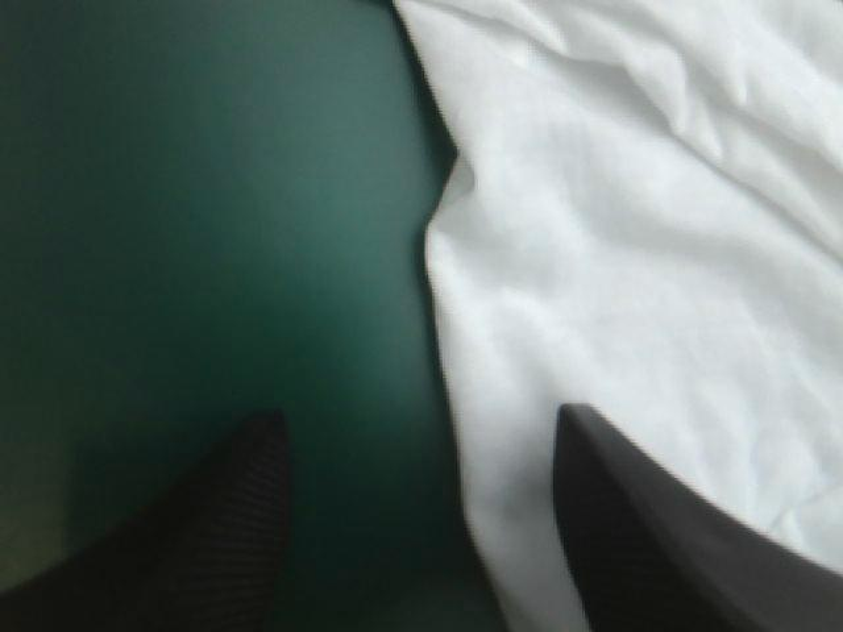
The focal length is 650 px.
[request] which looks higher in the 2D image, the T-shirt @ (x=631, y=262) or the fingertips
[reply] The T-shirt @ (x=631, y=262).
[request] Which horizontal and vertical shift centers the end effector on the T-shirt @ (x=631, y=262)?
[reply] 4.6 cm right, 2.6 cm up.
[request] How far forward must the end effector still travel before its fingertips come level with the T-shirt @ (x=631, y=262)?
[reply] 3.4 cm.
